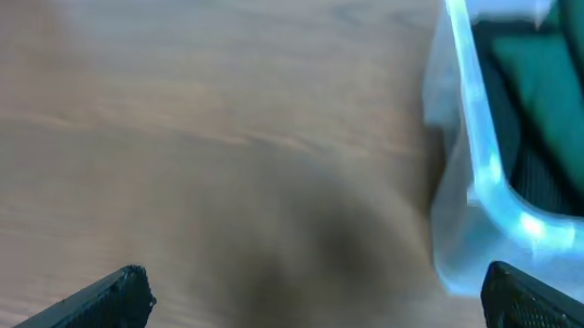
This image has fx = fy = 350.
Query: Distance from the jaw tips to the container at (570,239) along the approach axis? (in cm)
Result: 4.5 cm
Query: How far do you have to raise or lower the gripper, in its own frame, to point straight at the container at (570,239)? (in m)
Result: down: 0.022 m
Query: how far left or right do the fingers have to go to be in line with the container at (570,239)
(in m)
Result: right: 0.110 m
